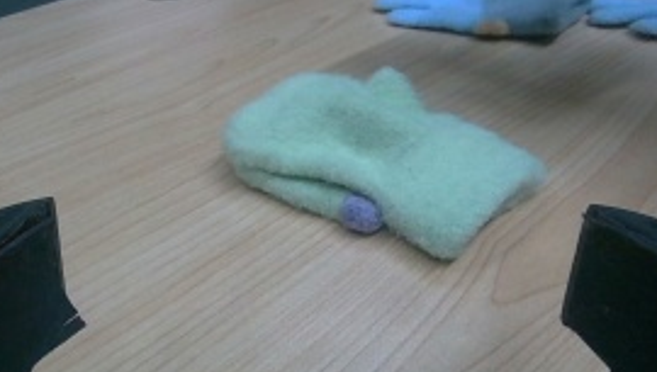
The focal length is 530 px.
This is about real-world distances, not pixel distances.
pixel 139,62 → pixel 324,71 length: 12 centimetres
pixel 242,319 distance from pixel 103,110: 17 centimetres
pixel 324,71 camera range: 30 centimetres
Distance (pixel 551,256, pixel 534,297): 2 centimetres
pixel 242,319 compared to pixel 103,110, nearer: pixel 242,319
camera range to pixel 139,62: 33 centimetres
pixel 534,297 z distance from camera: 17 centimetres
